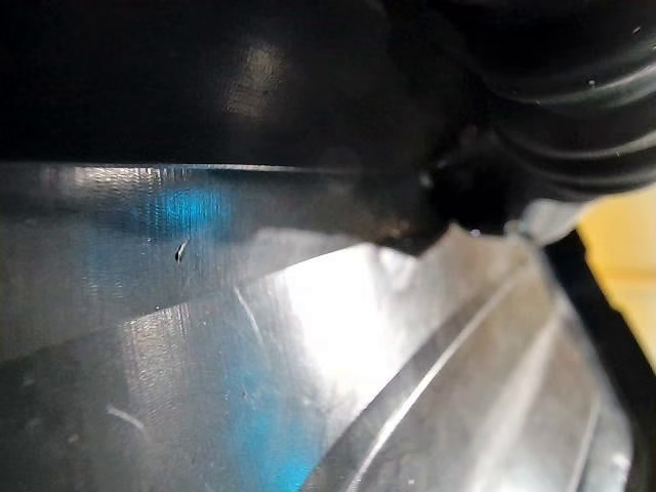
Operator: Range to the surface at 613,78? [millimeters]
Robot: 49
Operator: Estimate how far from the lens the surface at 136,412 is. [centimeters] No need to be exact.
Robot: 6
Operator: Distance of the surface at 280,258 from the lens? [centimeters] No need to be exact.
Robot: 9
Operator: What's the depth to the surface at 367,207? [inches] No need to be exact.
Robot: 4
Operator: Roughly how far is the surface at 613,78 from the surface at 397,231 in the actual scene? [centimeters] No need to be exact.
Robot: 8
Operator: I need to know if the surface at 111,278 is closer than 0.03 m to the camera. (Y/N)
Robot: N
